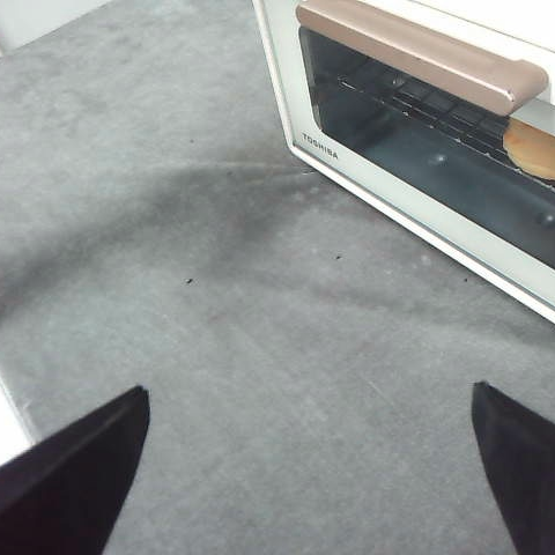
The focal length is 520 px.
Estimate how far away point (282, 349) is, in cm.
37.3
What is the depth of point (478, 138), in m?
0.428
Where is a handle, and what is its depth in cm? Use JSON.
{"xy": [491, 81], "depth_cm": 21.7}
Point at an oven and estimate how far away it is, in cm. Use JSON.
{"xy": [520, 155], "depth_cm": 30.6}
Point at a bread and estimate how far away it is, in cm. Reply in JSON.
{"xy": [546, 156], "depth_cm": 29.1}
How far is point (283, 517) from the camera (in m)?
0.310
